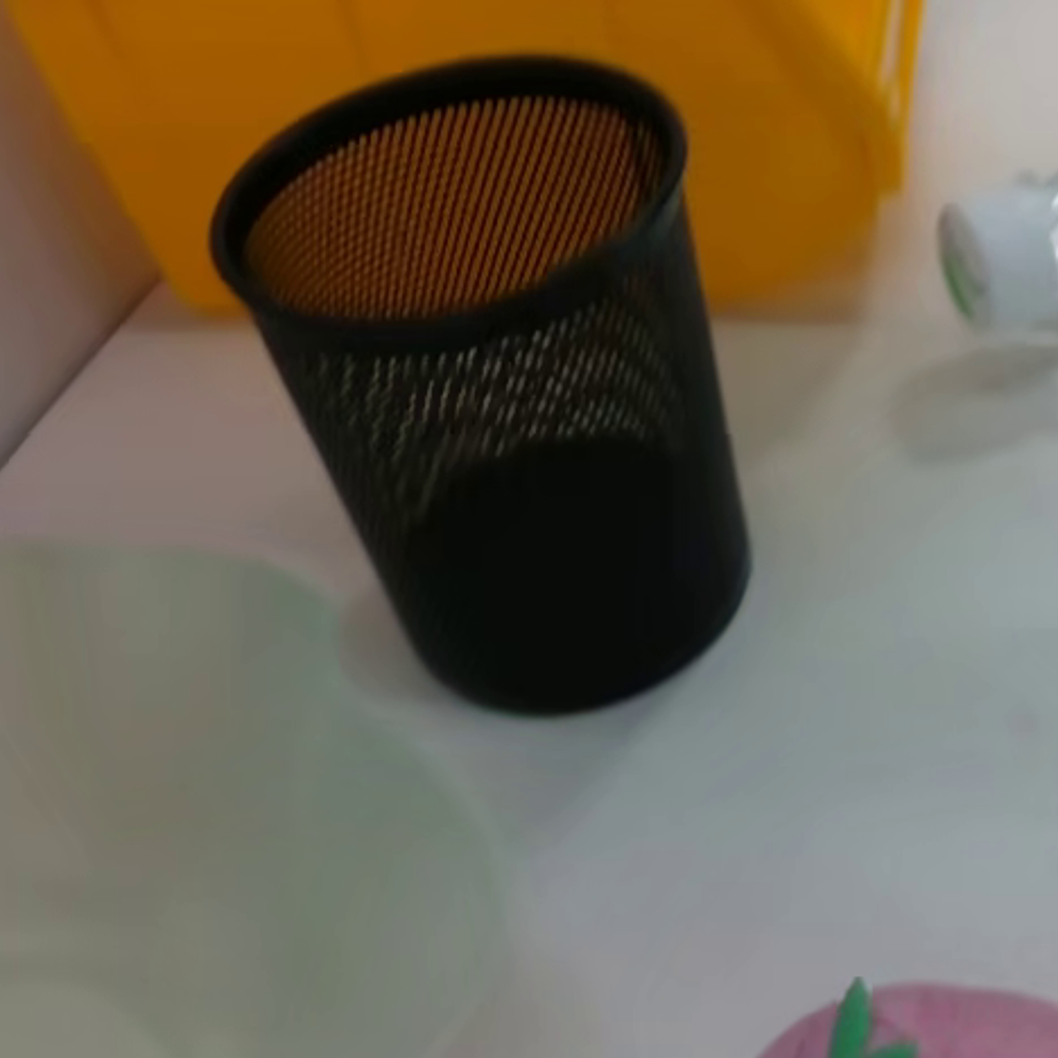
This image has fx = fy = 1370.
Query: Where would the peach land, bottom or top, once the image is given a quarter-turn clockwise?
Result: bottom
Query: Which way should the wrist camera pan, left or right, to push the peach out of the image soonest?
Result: left
